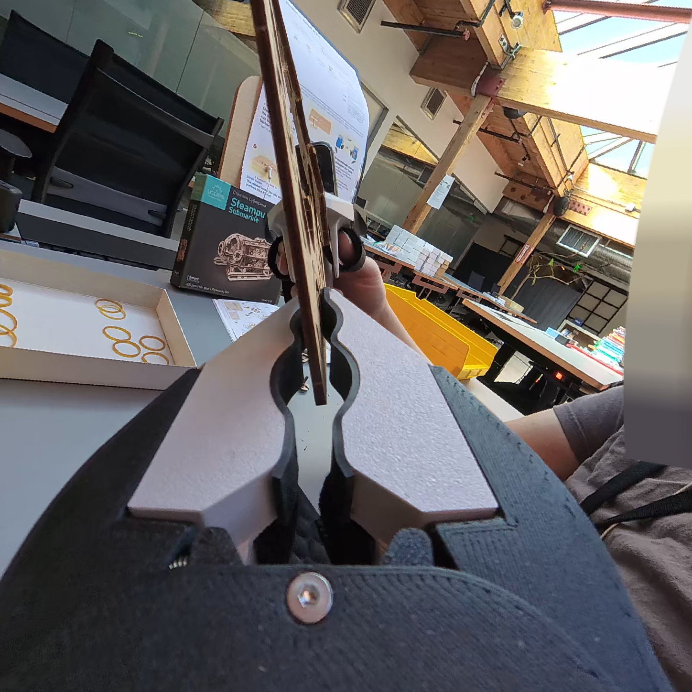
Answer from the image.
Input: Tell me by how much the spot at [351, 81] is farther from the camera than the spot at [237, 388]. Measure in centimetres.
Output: ~72 centimeters
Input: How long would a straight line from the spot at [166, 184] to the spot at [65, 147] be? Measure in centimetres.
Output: ~34 centimeters
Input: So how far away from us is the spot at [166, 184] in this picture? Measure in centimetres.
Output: ~138 centimeters
